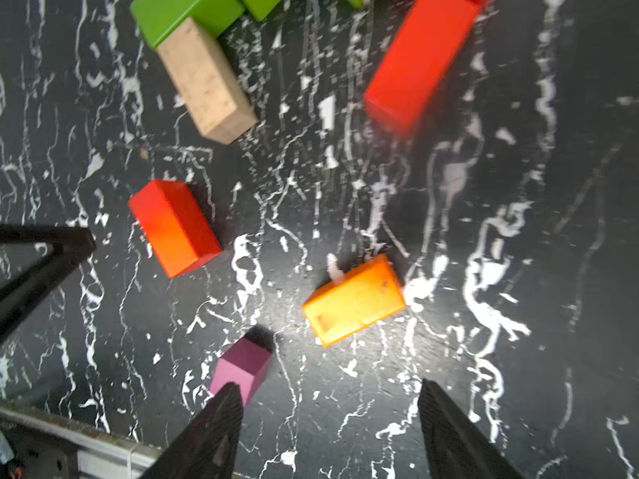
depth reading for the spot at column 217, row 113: 0.17 m
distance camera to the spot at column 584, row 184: 0.15 m
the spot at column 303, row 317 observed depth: 0.21 m
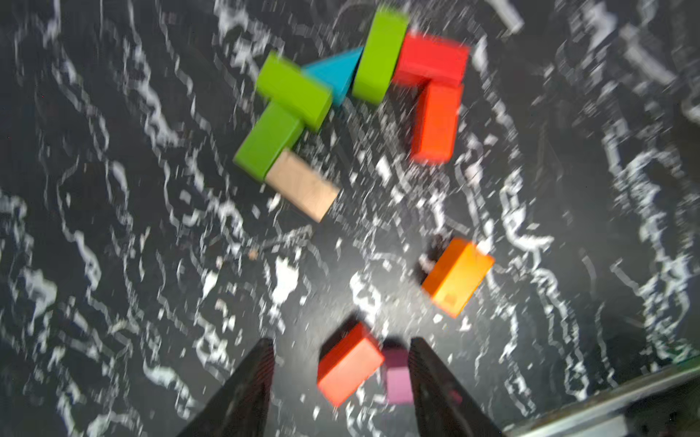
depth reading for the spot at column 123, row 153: 0.23 m
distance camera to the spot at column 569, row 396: 0.26 m
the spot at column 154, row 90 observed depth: 0.23 m
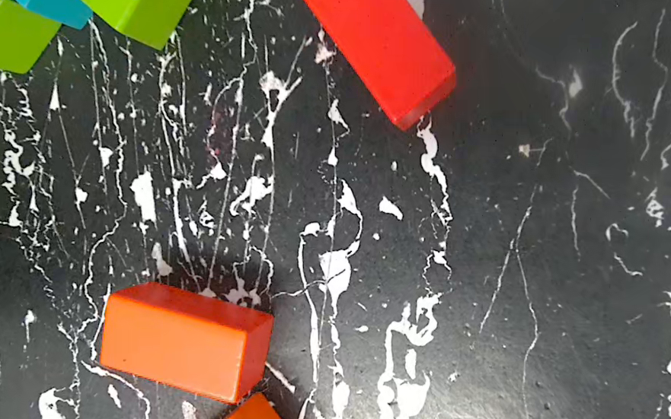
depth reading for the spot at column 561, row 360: 0.20 m
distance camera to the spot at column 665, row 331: 0.19 m
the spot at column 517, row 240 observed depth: 0.20 m
